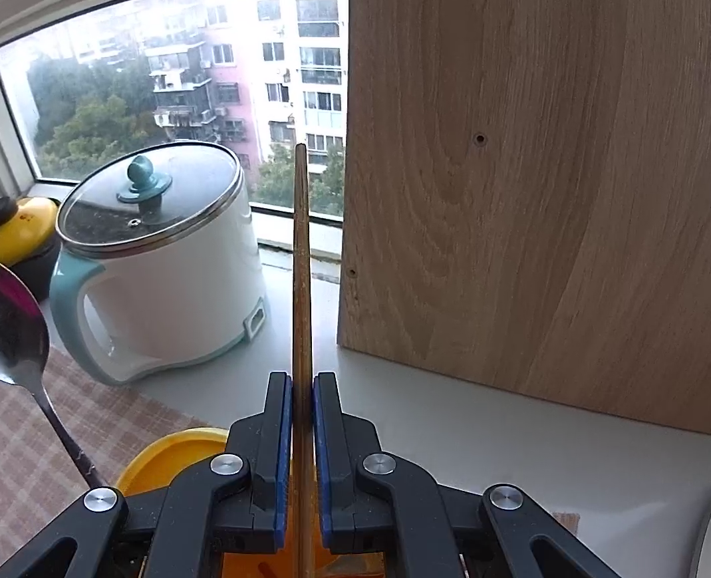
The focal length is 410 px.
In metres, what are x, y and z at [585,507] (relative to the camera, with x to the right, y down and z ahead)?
(0.193, 0.175, 0.260)

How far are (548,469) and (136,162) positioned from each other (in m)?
0.42

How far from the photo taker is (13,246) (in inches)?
13.69

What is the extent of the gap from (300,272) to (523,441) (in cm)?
27.4

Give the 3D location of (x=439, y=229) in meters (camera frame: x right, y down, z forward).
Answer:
(0.059, -0.041, 0.282)

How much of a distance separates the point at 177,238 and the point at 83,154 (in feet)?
1.43

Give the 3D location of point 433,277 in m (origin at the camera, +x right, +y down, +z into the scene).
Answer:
(0.059, -0.009, 0.304)

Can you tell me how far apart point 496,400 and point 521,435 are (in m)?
0.04

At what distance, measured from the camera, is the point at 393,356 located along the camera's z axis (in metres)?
0.36

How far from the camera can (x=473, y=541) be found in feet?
0.22

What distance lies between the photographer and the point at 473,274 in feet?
0.96

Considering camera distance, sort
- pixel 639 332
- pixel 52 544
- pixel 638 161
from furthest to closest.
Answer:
pixel 639 332
pixel 638 161
pixel 52 544

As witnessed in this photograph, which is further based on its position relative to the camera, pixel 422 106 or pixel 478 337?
pixel 478 337

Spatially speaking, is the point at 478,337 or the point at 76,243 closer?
the point at 76,243

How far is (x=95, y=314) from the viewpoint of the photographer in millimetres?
293

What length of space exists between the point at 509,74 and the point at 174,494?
0.828ft

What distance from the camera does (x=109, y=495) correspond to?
0.06m

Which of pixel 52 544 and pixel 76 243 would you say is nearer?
pixel 52 544

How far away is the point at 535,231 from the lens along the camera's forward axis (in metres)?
0.26

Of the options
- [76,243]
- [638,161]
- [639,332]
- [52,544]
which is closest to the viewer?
[52,544]

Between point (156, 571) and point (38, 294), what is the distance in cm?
50.1

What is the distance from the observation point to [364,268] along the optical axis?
0.32m

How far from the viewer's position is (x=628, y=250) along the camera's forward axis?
0.781 feet
